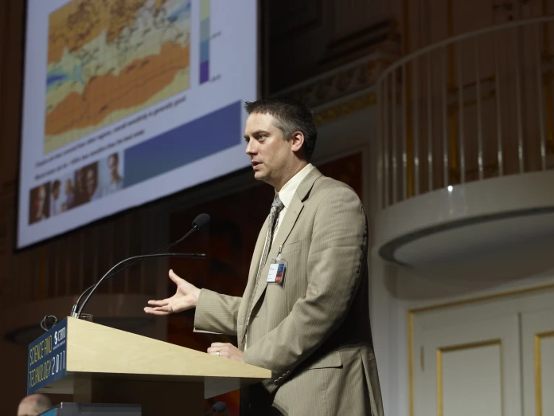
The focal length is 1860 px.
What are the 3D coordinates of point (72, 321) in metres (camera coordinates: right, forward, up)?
(-0.42, 3.81, -0.23)

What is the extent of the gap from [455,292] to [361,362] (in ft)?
21.2

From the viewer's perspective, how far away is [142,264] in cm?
1459

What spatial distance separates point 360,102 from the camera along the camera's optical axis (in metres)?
12.2

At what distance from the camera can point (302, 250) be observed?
4.77m

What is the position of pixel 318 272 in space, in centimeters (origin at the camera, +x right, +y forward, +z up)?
(10, 450, -16)

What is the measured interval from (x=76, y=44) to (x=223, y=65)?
2.56 m

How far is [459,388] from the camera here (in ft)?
35.3

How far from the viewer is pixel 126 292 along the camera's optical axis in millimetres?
14296

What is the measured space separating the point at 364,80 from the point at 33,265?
475 cm

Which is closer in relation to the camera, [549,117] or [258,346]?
[258,346]

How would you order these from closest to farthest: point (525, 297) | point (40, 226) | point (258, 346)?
point (258, 346)
point (525, 297)
point (40, 226)

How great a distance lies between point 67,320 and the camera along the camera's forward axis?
3.80 m

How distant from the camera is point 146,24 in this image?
38.5 ft

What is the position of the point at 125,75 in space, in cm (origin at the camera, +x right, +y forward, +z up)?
(-97, 1186, 85)

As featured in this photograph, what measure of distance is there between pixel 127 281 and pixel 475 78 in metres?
4.45

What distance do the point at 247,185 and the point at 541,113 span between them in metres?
4.45

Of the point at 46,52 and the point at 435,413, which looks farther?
the point at 46,52

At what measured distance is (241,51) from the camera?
1030 centimetres

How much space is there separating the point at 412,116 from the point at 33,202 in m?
3.01

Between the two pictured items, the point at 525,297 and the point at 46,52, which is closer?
the point at 525,297

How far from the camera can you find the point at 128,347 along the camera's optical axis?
3.87 metres

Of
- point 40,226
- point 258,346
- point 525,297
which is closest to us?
point 258,346
